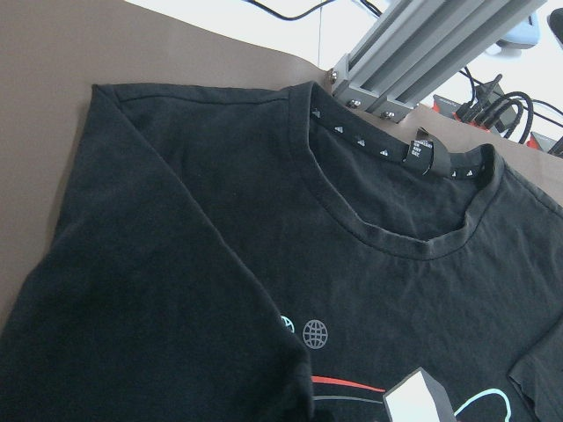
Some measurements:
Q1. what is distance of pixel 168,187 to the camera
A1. 25 centimeters.

